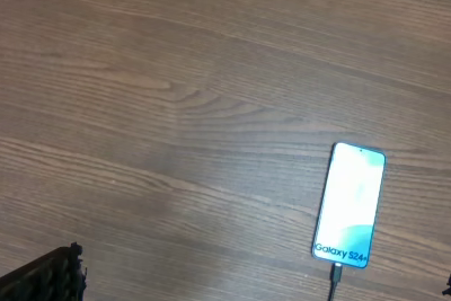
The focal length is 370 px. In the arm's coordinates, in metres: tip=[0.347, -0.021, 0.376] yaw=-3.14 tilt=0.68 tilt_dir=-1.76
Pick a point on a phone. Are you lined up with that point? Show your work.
Phone: at (355, 171)
Going straight down, the gripper lands at: (209, 228)
Offset right in the picture ≈ 0.194 m
Offset up in the picture ≈ 0.077 m
Picture right, in the arm's axes = (cos(yaw), sin(yaw)) = (cos(-3.14), sin(-3.14)) = (-1.000, -0.002)
Picture up, in the arm's axes = (-sin(yaw), cos(yaw)) = (0.002, -1.000)
Move = offset right · picture right + offset up · picture up = 0.194 · (-1.000, -0.002) + 0.077 · (0.002, -1.000) = (-0.194, -0.077) m
New position = tip + move = (0.347, -0.021) + (-0.194, -0.077) = (0.153, -0.098) m
Length of the move = √((-0.194)² + (-0.077)²) = 0.209 m
Lined up (within 0.02 m)? 0.209 ≥ 0.02, so no
